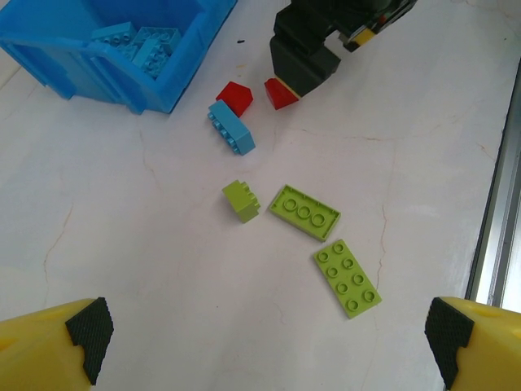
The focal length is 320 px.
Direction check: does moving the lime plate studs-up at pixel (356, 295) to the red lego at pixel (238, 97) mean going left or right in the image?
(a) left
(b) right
a

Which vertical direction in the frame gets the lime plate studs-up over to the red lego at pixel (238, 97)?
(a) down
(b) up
b

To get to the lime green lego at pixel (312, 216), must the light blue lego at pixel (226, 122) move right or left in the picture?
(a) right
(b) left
a

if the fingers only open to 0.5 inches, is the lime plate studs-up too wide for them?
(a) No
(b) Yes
b

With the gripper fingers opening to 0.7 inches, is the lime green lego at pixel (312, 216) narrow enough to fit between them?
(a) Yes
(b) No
b

